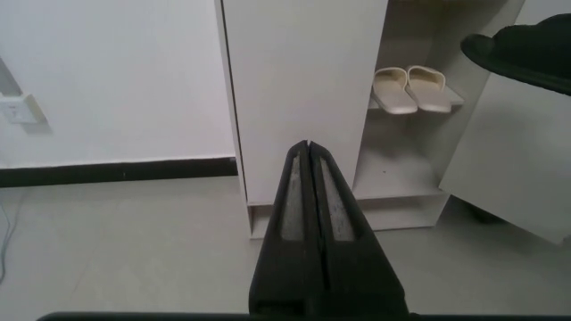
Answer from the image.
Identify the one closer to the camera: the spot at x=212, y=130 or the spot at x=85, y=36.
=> The spot at x=85, y=36
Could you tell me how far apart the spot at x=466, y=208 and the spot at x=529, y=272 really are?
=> Around 8.2 inches
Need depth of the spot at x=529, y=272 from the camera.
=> Around 27.4 inches
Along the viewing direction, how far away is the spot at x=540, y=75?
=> Around 9.5 inches
